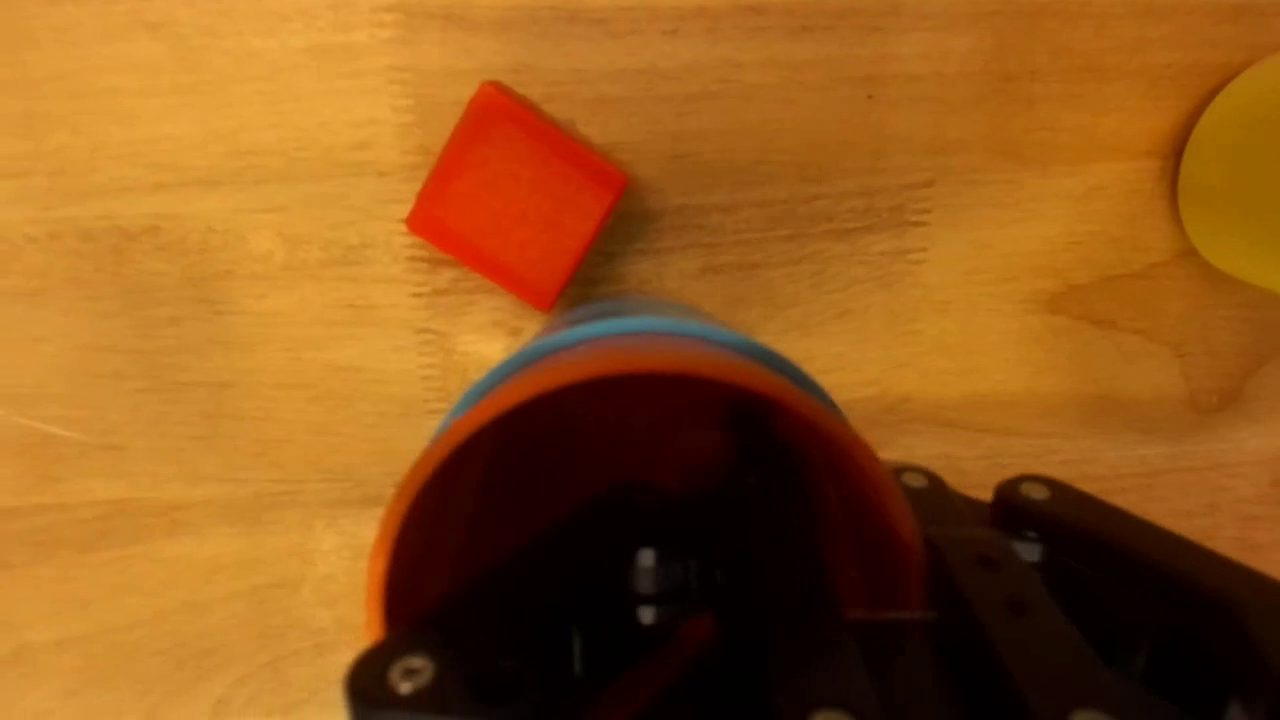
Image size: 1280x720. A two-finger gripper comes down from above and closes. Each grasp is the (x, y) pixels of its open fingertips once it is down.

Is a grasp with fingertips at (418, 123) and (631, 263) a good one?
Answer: Yes

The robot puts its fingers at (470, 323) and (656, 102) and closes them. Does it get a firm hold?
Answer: Yes

